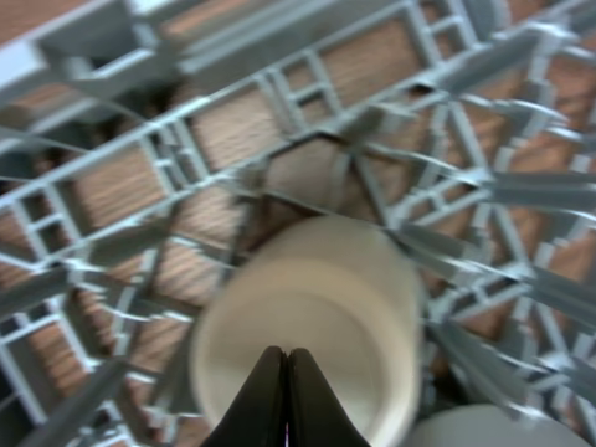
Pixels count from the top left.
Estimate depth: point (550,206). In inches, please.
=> That's 6.2in.
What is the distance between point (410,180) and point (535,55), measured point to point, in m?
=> Around 0.086m.
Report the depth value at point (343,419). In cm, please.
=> 6.2cm from the camera.
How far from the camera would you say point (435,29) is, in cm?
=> I'd say 18.7cm.
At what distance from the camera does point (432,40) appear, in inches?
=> Estimated at 7.4in.
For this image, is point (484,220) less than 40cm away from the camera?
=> yes
